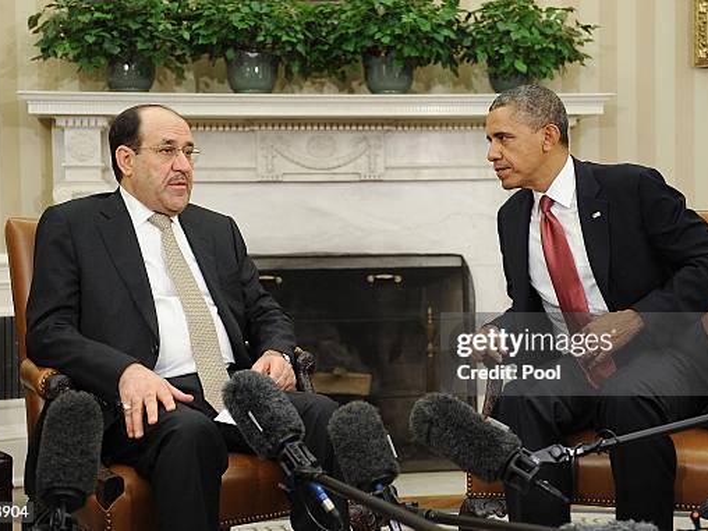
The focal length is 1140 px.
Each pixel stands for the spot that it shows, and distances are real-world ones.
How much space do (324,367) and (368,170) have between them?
0.88 m

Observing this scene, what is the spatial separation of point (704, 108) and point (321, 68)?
179cm

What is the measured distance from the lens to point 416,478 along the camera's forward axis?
485cm

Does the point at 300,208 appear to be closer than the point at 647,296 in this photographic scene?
No

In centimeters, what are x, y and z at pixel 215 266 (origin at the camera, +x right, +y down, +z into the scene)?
(-39, 0, 322)

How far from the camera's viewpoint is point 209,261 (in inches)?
126

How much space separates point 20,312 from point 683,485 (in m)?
1.87

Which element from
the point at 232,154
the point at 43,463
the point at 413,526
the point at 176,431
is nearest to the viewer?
the point at 413,526

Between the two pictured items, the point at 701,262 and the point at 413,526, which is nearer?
the point at 413,526

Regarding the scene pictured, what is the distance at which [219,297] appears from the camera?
315 centimetres

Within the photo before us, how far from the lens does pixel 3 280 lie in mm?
4841

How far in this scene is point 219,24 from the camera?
183 inches

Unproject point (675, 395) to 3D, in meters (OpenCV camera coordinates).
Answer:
(0.83, 0.34, 2.95)

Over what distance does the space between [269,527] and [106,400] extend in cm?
134

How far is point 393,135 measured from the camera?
499 cm

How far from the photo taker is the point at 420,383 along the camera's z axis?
5.03 m

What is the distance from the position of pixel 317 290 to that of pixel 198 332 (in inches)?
74.7

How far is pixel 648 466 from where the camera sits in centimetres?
276

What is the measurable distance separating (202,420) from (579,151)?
10.1 ft

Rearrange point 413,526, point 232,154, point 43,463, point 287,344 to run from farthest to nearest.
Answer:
point 232,154
point 287,344
point 43,463
point 413,526

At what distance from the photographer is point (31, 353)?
2962mm

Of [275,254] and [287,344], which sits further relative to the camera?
[275,254]

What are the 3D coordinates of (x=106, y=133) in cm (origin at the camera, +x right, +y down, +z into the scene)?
(-103, -55, 476)
